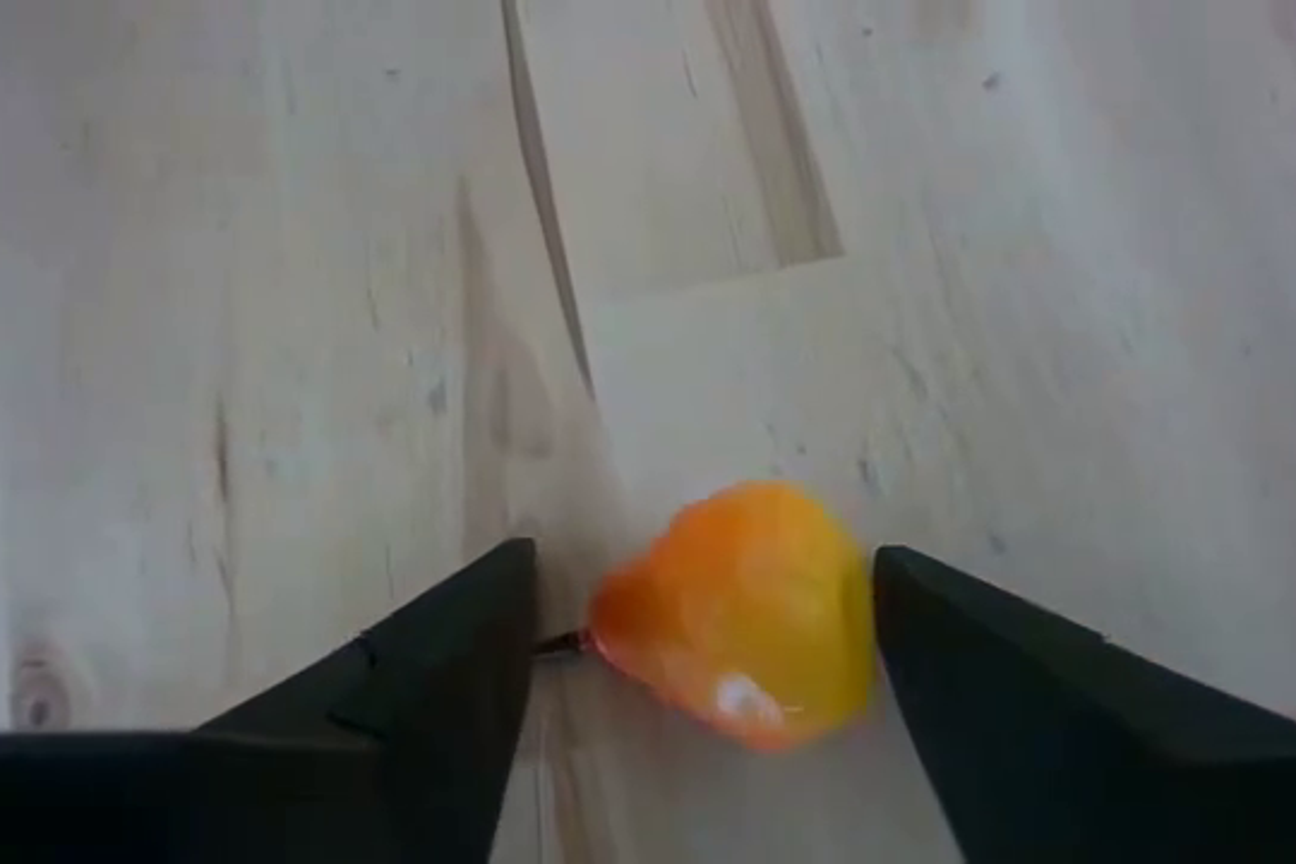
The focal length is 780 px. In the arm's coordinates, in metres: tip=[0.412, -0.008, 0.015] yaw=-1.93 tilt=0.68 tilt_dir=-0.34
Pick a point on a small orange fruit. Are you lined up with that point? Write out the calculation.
Small orange fruit: at (738, 610)
Where the gripper would land if lowered straight down: (709, 574)
Offset right in the picture ≈ 0.002 m
Offset up in the picture ≈ -0.008 m
Picture right, in the arm's axes = (cos(yaw), sin(yaw)) = (cos(-1.93), sin(-1.93)) = (-0.352, -0.936)
Picture up, in the arm's axes = (-sin(yaw), cos(yaw)) = (0.936, -0.352)
Move = offset right · picture right + offset up · picture up = 0.002 · (-0.352, -0.936) + (-0.008) · (0.936, -0.352) = (-0.008, 0.001) m
New position = tip + move = (0.412, -0.008) + (-0.008, 0.001) = (0.404, -0.007) m
Length of the move = √((-0.008)² + 0.001²) = 0.008 m
Lined up (within 0.02 m)? 0.008 < 0.02, so yes
